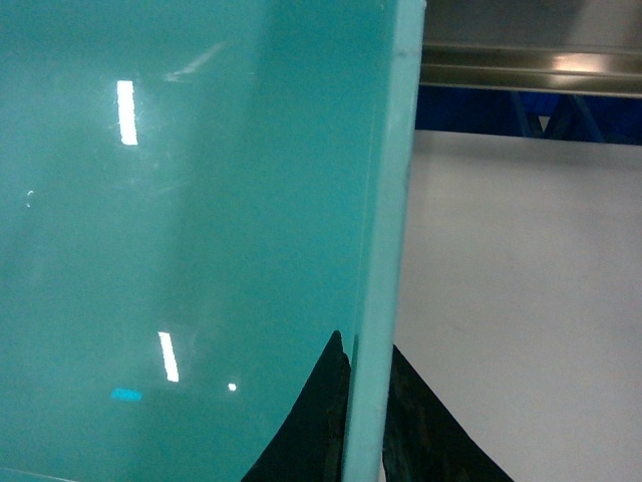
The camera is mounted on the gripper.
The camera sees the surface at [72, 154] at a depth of 0.18 metres.
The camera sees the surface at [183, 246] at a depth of 0.17 metres.
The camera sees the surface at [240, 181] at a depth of 0.17 metres.
